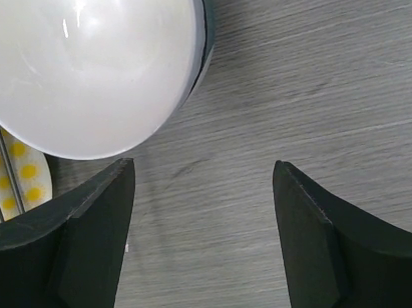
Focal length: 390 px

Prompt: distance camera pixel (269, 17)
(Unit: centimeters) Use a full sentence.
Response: The photo places pixel (269, 17) at a depth of 23.4 centimetres.

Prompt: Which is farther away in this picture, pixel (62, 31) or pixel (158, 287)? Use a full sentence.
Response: Looking at pixel (62, 31) and pixel (158, 287), the one further back is pixel (158, 287).

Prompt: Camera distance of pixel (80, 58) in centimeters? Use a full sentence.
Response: Relative to the camera, pixel (80, 58) sits at a depth of 21.8 centimetres.

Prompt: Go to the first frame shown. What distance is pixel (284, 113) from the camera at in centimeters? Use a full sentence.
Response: The z-distance from the camera to pixel (284, 113) is 25.2 centimetres.

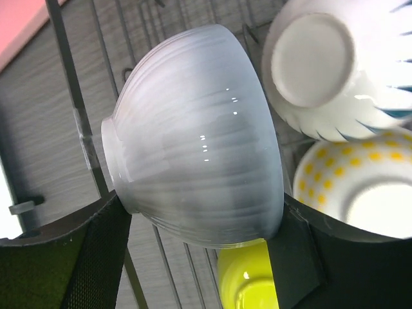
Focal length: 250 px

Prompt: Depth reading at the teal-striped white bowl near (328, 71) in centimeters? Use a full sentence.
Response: The camera sees the teal-striped white bowl near (328, 71) at a depth of 13.9 centimetres.

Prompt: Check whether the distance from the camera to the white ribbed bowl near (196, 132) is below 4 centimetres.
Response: No

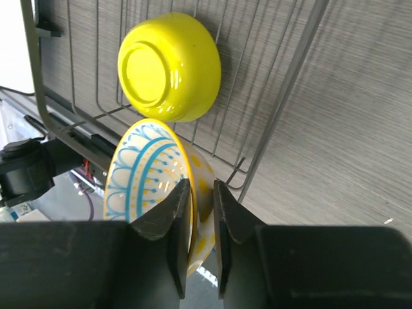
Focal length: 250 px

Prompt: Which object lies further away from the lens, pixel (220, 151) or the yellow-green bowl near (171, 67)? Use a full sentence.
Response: Of the two, pixel (220, 151) and the yellow-green bowl near (171, 67), the farther is pixel (220, 151).

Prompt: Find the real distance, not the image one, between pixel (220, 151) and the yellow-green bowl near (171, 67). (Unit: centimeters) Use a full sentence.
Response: From pixel (220, 151) to the yellow-green bowl near (171, 67) it is 12.6 centimetres.

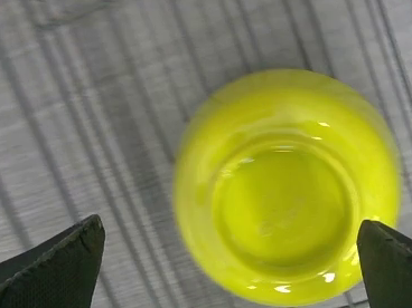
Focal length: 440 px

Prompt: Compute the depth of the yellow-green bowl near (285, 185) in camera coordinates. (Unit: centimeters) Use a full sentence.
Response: The range from the camera to the yellow-green bowl near (285, 185) is 16.7 centimetres.

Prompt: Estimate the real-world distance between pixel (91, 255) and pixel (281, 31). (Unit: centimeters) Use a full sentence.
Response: The real-world distance between pixel (91, 255) and pixel (281, 31) is approximately 14.9 centimetres.

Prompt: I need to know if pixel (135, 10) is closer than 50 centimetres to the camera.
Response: Yes

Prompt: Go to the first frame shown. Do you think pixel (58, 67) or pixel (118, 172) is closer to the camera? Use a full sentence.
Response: Depth-wise, of pixel (58, 67) and pixel (118, 172), the nearer is pixel (118, 172).

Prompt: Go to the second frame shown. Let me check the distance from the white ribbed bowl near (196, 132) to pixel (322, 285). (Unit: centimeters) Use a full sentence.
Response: Measured in 3D, the distance from the white ribbed bowl near (196, 132) to pixel (322, 285) is 6.3 centimetres.

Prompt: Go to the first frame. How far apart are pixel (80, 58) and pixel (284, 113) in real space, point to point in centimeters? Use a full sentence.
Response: The segment joining pixel (80, 58) and pixel (284, 113) has a length of 12.9 centimetres.

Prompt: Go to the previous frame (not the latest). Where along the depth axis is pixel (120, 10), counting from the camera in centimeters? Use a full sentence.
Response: Pixel (120, 10) appears at a camera distance of 31.1 centimetres.

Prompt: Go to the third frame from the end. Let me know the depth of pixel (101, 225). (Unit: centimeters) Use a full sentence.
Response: The distance between the lens and pixel (101, 225) is 9.6 centimetres.

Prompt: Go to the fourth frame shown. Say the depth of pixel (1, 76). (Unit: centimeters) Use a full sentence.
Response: In camera coordinates, pixel (1, 76) has a depth of 26.4 centimetres.

